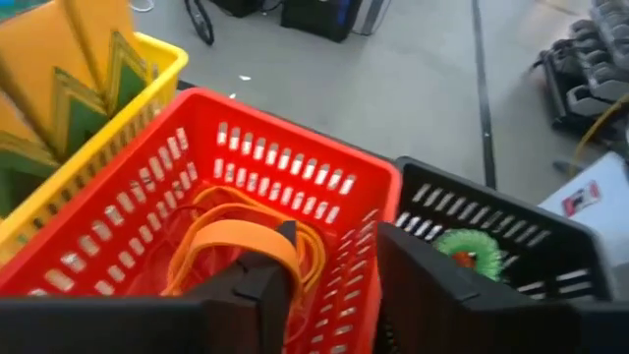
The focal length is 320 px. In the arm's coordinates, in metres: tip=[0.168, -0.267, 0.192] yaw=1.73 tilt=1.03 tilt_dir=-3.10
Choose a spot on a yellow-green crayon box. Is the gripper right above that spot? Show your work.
Yellow-green crayon box: at (101, 20)
Where the gripper would land: (306, 294)
Gap right in the image ≈ -0.101 m
Gap up in the image ≈ 0.077 m
Image right, in the arm's axes = (cos(yaw), sin(yaw)) = (cos(1.73), sin(1.73)) = (-0.159, 0.987)
Image up, in the arm's axes = (-sin(yaw), cos(yaw)) = (-0.987, -0.159)
Move = gap right × image right + gap up × image up = -0.101 × (-0.159, 0.987) + 0.077 × (-0.987, -0.159) = (-0.060, -0.112) m
Target = tip + move = (0.168, -0.267) + (-0.060, -0.112) = (0.108, -0.379) m
Length of the move = √((-0.060)² + (-0.112)²) = 0.127 m
Lined up (within 0.02 m)? 0.127 ≥ 0.02, so no
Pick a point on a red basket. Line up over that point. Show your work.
Red basket: at (212, 143)
Where the gripper would land: (306, 294)
Gap right in the image ≈ -0.058 m
Gap up in the image ≈ 0.068 m
Image right, in the arm's axes = (cos(yaw), sin(yaw)) = (cos(1.73), sin(1.73)) = (-0.159, 0.987)
Image up, in the arm's axes = (-sin(yaw), cos(yaw)) = (-0.987, -0.159)
Move = gap right × image right + gap up × image up = -0.058 × (-0.159, 0.987) + 0.068 × (-0.987, -0.159) = (-0.058, -0.068) m
Target = tip + move = (0.168, -0.267) + (-0.058, -0.068) = (0.110, -0.335) m
Length of the move = √((-0.058)² + (-0.068)²) = 0.089 m
Lined up already (within 0.02 m)? 0.089 ≥ 0.02, so no
